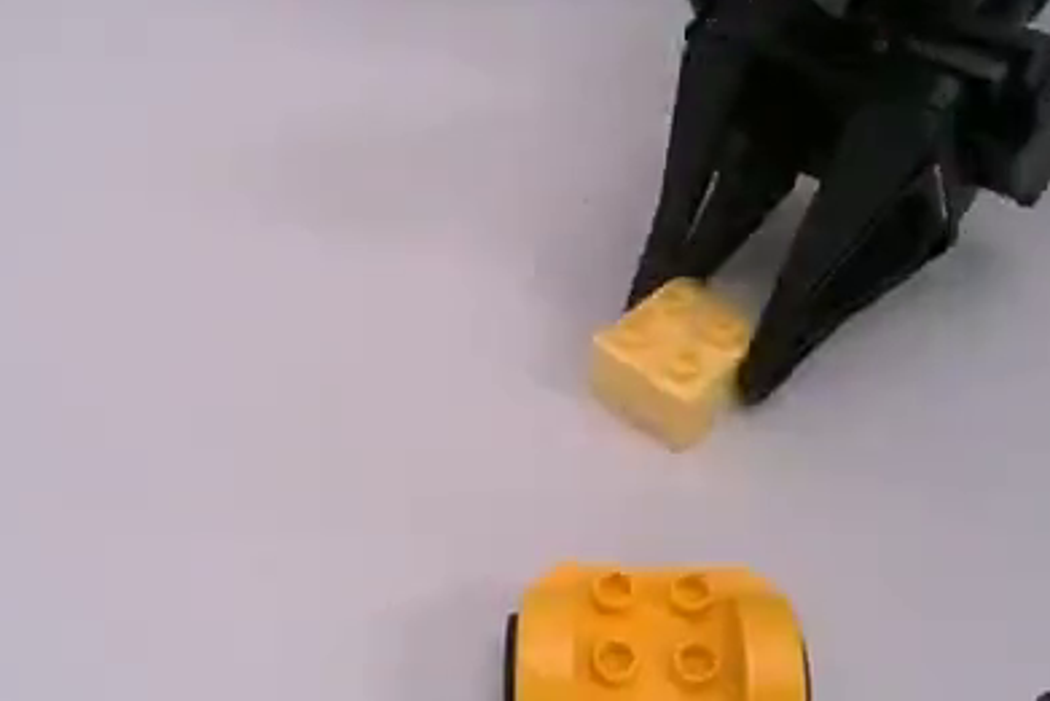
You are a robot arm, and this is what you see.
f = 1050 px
**Teleop here, how wide is the pale yellow block at (667, 355) so I can set the jaws? A rough figure will do.**
approx. 3 centimetres

**How much distance separates the camera from the pale yellow block at (667, 355)? A rough figure will do.**
approx. 27 centimetres

